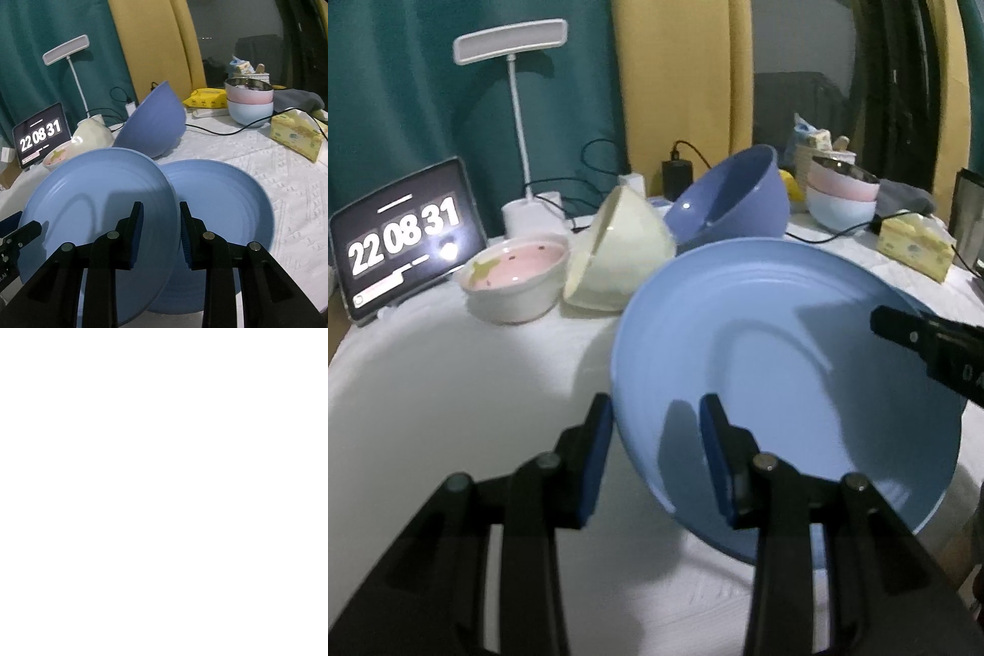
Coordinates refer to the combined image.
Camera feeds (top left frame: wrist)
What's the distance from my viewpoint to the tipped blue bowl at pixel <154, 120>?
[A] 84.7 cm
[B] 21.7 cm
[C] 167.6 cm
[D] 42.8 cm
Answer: [B]
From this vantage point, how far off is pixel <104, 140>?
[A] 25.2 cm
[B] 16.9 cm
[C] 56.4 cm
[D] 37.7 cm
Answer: [A]
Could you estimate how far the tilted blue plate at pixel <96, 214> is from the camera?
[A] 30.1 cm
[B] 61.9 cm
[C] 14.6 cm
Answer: [C]
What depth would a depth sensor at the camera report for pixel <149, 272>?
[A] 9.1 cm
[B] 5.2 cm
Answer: [A]
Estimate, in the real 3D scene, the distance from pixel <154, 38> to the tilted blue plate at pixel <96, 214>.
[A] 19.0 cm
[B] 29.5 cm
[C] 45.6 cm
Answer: [C]
